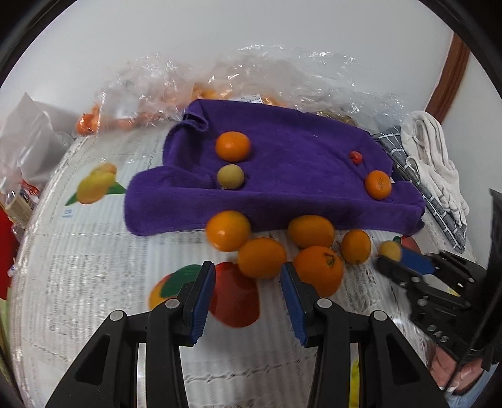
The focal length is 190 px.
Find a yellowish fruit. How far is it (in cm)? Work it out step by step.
Location: (231, 177)
Endpoints: (216, 177), (245, 177)
Size in pixels = 245 - 216 = 29 px
Physical size ≈ 2.7 cm
Depth = focal length · physical size / size in pixels = 190 · 2.7 / 29 = 17.7 cm
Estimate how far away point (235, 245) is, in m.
0.139
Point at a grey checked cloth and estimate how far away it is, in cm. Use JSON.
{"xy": [408, 163], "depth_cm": 28.7}
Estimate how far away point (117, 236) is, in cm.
14.5
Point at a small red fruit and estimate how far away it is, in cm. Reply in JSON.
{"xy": [355, 157], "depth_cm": 26.0}
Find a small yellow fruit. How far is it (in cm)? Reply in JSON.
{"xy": [390, 249], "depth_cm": 15.0}
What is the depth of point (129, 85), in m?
0.206
